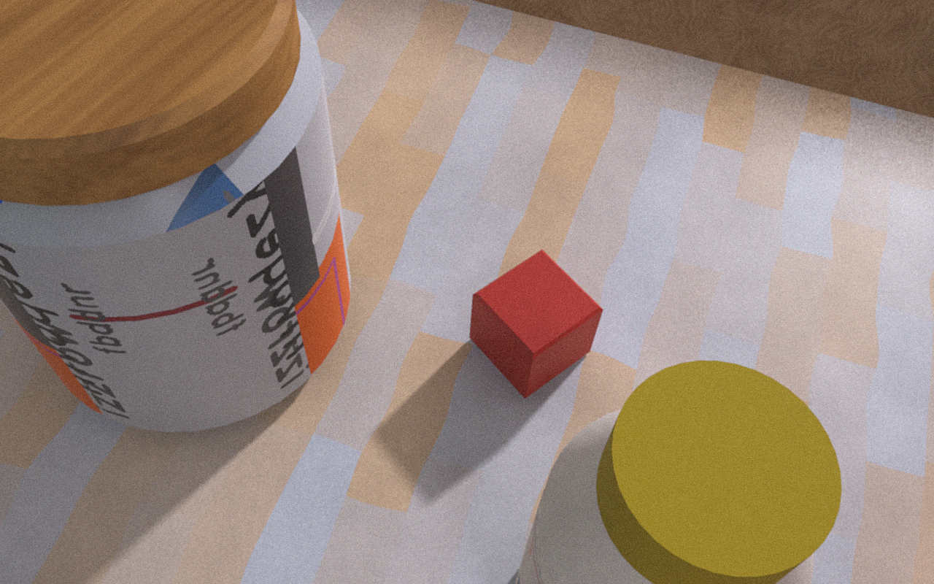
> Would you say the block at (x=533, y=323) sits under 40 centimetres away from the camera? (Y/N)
Y
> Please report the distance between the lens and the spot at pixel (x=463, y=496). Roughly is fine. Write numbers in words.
twenty centimetres
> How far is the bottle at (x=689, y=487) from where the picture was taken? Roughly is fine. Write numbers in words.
eleven centimetres
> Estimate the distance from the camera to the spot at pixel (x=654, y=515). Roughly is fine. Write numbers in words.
eleven centimetres
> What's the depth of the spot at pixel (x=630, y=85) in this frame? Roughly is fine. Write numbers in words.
twenty-eight centimetres
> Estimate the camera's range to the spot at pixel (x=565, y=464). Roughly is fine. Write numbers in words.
fourteen centimetres
